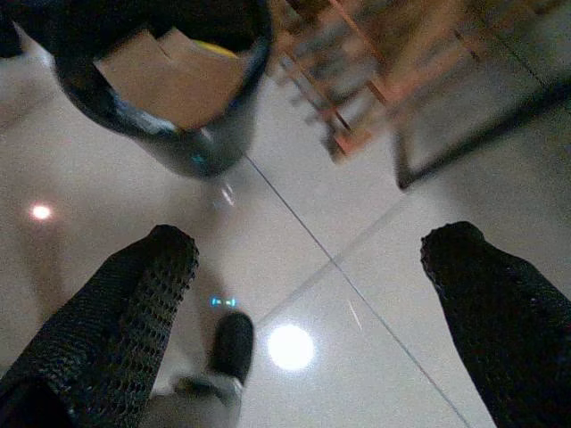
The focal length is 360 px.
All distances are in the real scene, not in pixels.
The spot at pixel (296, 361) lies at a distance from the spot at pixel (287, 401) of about 6.3 centimetres.
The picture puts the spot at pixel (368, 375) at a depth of 58.9 centimetres.
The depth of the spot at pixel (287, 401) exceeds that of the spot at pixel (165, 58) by 9.8 centimetres.
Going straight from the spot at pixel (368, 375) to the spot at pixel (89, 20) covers 63.8 centimetres.
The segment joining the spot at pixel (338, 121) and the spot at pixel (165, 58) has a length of 31.0 centimetres.
